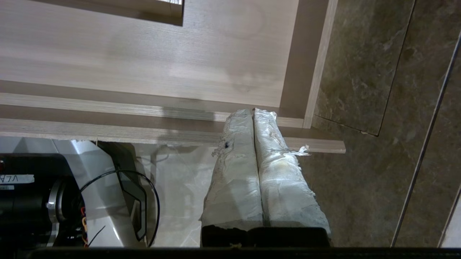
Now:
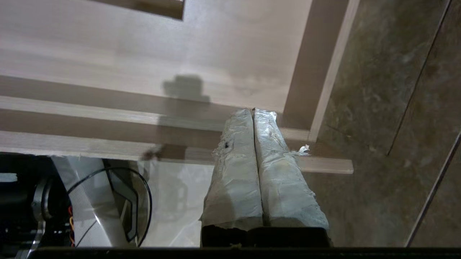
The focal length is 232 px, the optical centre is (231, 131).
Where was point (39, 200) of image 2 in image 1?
[53, 202]
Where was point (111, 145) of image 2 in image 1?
[124, 131]
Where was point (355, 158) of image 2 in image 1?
[349, 143]
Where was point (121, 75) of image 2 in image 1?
[129, 77]
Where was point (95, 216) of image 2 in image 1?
[106, 215]
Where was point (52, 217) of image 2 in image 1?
[65, 219]
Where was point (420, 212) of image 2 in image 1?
[410, 183]
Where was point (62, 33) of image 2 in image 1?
[76, 42]
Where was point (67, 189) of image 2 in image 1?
[80, 187]
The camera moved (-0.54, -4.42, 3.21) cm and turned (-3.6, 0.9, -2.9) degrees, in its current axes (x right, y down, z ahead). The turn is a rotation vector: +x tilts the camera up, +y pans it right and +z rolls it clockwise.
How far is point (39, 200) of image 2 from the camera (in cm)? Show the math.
In image 1: (53, 202)
Lens distortion: small
Without the rotation = (53, 202) rotated by (3.6, -0.9, 2.9) degrees = (47, 178)
Shift in y = 178 - 200 = -22 px
Pixels from centre = 178 - 131 = 47 px
Depth = (focal length · move down - pixels from centre · move ahead) / shift = (232 · (-4.42) - 47 · 3.21) / (-22) = (-1025.44 - 150.87) / (-22) = -1176.31 / (-22) = 53.5 cm
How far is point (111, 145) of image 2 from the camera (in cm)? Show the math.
In image 1: (124, 131)
Lens distortion: small
Without the rotation = (124, 131) rotated by (3.6, -0.9, 2.9) degrees = (120, 111)
Shift in y = 111 - 145 = -34 px
Pixels from centre = 111 - 131 = -20 px
Depth = (focal length · move down - pixels from centre · move ahead) / shift = (232 · (-4.42) - (-20) · 3.21) / (-34) = (-1025.44 - (-64.2)) / (-34) = -961.24 / (-34) = 28.3 cm
